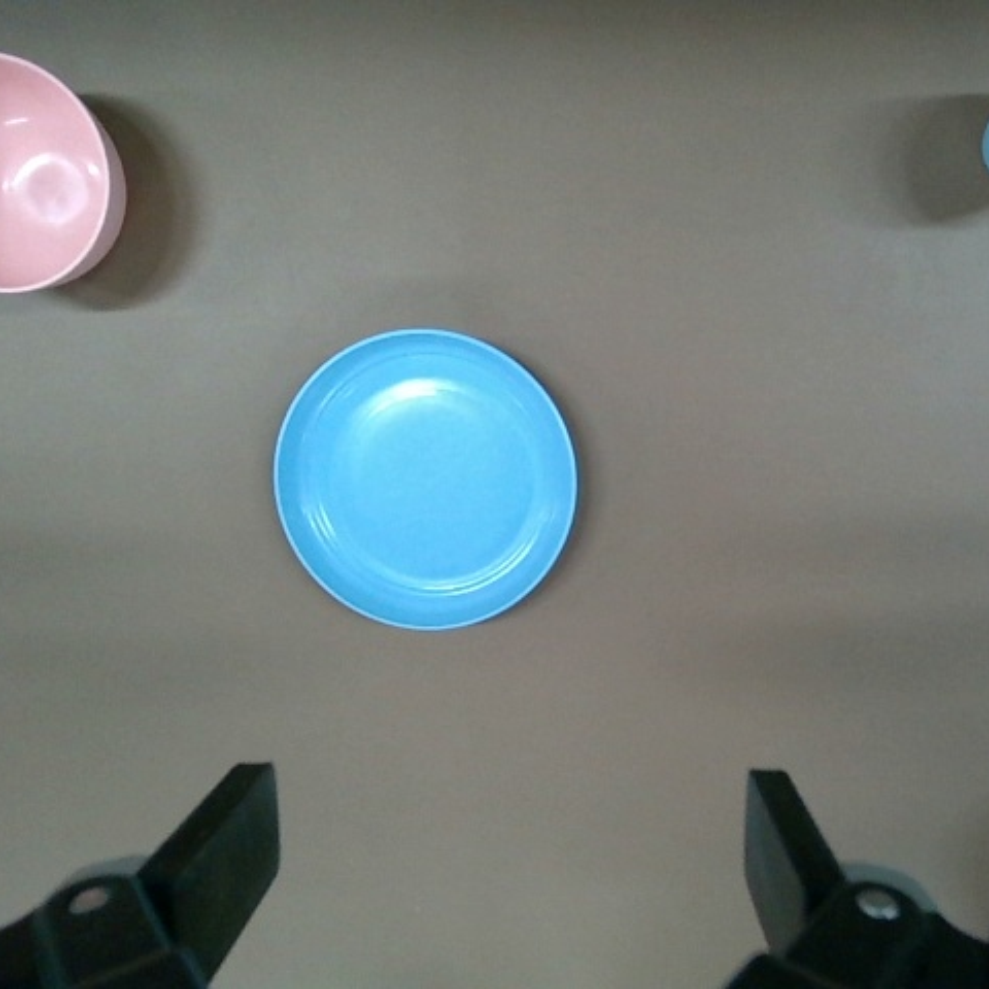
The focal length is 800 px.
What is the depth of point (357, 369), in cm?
51.7
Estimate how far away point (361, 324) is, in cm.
52.7
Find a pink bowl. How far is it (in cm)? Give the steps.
Location: (15, 174)
Opposite edges: (16, 58), (16, 291)
Apparent size = 291 - 58 = 233 px
True size: about 13.3 cm
Distance = focal length * true size / apparent size = 800 * 13.3 / 233 = 45.7 cm
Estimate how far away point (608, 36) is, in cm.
49.6
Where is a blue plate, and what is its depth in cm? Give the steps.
Location: (423, 458)
Opposite edges: (275, 480), (575, 480)
Apparent size = 575 - 275 = 300 px
True size: about 19.8 cm
Distance = focal length * true size / apparent size = 800 * 19.8 / 300 = 52.8 cm
